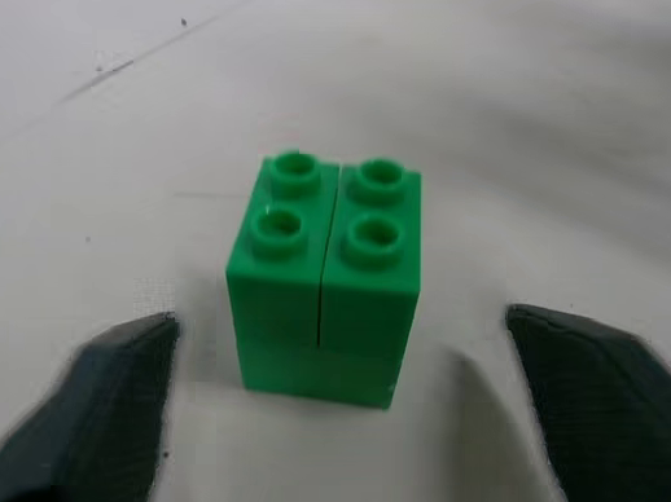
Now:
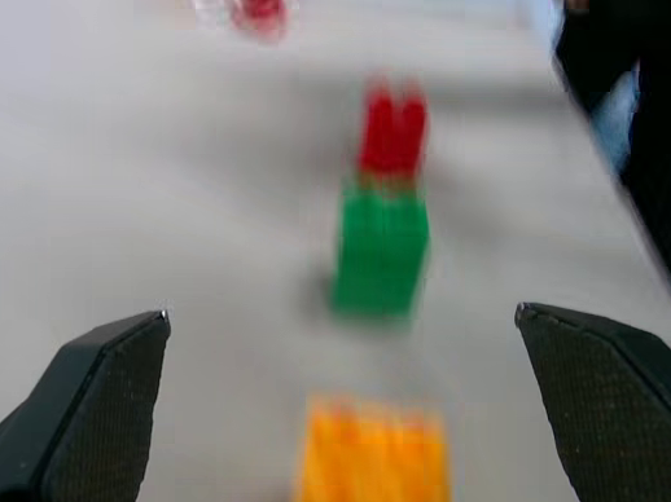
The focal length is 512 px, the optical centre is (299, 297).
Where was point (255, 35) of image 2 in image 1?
out of view
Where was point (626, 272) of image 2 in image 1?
out of view
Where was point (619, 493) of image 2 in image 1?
on the gripper
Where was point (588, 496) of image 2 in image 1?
on the gripper
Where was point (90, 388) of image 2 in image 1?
on the gripper
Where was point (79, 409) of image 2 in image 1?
on the gripper
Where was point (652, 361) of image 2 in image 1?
on the gripper
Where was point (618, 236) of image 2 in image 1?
out of view
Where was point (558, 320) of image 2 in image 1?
on the gripper
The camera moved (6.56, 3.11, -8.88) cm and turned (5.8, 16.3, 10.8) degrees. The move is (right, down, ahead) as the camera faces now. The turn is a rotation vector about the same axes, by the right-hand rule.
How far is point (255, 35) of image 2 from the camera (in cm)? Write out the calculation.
Same point in image 1: out of view, so can't triangulate
Depth: about 42.1 cm
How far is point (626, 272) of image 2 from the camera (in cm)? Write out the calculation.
Same point in image 1: out of view, so can't triangulate
Depth: about 22.8 cm
